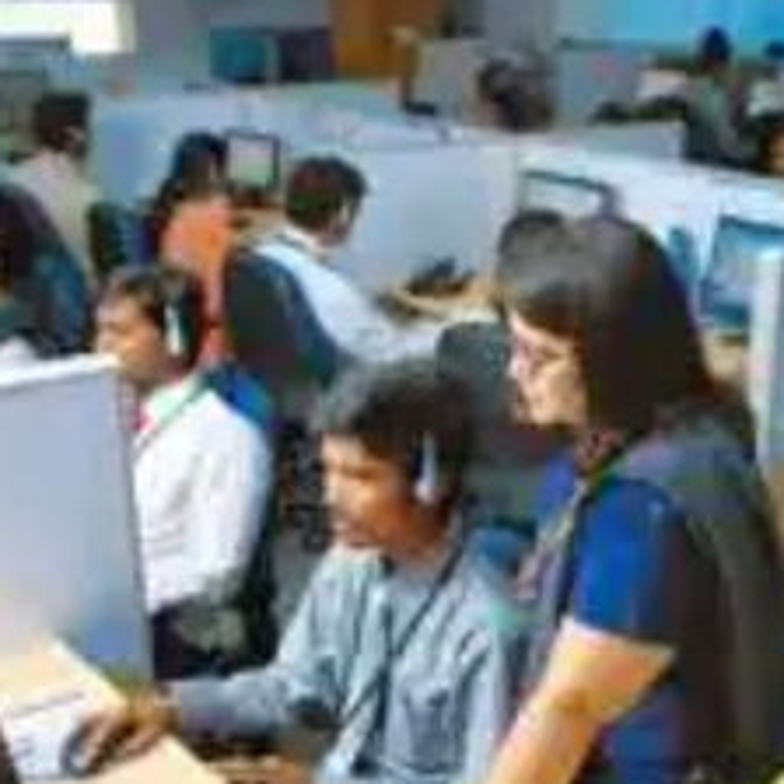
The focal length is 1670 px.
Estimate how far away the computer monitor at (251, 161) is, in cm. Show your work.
Edge pixels: (254, 130), (254, 191)
Actual size ≈ 21.1 cm
Size in the image = 191 − 130 = 61 px
Distance from the camera = focal length × actual size ÷ size in the image = 1670 × 21.1 ÷ 61 = 577.7 cm
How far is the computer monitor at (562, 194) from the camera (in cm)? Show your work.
Edge pixels: (518, 183), (620, 205)
Actual size ≈ 30.3 cm
Size in the image = √((620 − 518)² + (205 − 183)²) = 104 px
Distance from the camera = focal length × actual size ÷ size in the image = 1670 × 30.3 ÷ 104 = 486.5 cm
